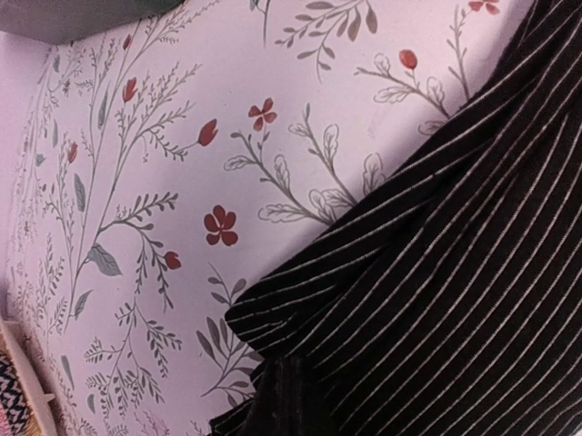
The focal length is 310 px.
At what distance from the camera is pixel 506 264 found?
0.069 metres

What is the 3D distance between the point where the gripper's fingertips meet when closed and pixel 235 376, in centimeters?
3.2

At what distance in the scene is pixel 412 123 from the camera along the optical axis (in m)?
0.087

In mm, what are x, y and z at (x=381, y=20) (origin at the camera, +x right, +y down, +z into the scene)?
(33, -68, 91)

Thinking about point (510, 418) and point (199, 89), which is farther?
point (199, 89)

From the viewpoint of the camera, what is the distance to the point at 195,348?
12.2 cm

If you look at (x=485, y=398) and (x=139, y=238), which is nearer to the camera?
(x=485, y=398)

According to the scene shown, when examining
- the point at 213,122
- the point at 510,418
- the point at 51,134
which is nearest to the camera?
the point at 510,418

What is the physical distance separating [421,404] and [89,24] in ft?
0.905

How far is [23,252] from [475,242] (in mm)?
360

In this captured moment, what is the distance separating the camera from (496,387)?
0.067m

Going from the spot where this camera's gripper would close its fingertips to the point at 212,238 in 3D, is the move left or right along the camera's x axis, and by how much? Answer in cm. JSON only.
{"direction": "left", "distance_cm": 3.0}

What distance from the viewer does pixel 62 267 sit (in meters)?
0.184

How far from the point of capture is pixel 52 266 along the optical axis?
19.3cm

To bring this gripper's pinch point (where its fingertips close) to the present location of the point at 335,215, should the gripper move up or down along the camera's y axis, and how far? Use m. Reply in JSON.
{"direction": "up", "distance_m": 0.051}

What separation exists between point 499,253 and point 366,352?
5.0 centimetres

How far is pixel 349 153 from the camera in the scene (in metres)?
0.096

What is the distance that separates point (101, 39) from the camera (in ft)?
0.584

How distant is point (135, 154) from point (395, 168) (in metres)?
0.125

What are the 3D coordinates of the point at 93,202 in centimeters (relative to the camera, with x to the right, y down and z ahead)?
(-11.8, -0.7, 16.2)

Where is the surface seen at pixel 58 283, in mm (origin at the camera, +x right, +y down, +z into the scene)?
(-175, 53, 187)

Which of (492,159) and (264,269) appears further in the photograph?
(264,269)

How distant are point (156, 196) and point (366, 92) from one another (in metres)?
0.100

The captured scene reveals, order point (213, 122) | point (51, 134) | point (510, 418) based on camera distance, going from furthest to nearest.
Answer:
1. point (51, 134)
2. point (213, 122)
3. point (510, 418)

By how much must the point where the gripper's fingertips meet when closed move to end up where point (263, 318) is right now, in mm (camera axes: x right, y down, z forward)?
(-9, -15, 12)

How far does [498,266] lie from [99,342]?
209 millimetres

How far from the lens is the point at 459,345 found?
0.242 feet
